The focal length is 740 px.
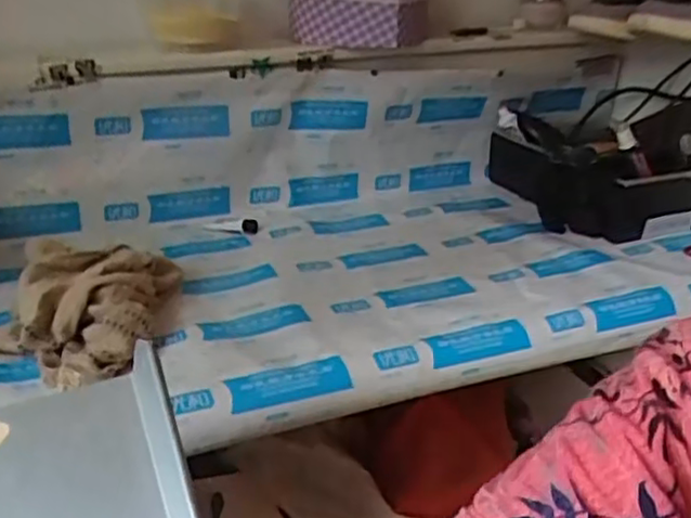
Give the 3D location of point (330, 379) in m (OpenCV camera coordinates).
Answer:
(-0.012, 0.099, 0.600)

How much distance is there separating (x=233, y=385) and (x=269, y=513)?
33.2 centimetres

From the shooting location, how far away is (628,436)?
10.68 inches

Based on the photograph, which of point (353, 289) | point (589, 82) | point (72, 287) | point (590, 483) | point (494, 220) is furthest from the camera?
point (589, 82)

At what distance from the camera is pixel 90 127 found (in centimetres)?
83.3

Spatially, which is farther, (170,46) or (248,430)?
(170,46)

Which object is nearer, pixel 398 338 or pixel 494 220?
pixel 398 338

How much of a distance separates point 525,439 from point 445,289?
1.285 ft

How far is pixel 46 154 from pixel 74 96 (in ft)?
0.259

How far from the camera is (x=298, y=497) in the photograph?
856mm

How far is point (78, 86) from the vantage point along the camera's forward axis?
0.801m

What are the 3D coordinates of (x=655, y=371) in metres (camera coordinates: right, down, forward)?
(0.124, 0.045, 0.289)

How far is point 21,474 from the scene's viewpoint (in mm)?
406

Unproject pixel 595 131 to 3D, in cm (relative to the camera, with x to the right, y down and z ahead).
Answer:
(37.2, -18.9, 109.3)

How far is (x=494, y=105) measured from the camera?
3.367 feet

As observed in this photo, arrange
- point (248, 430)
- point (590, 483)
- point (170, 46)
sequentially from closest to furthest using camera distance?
point (590, 483)
point (248, 430)
point (170, 46)

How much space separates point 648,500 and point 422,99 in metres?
0.777

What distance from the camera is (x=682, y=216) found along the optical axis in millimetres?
890

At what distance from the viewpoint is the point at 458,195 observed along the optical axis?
40.21 inches

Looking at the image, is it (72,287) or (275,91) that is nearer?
(72,287)

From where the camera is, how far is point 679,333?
0.296 metres

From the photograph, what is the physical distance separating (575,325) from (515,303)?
0.064 metres

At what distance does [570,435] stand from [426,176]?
2.636 ft
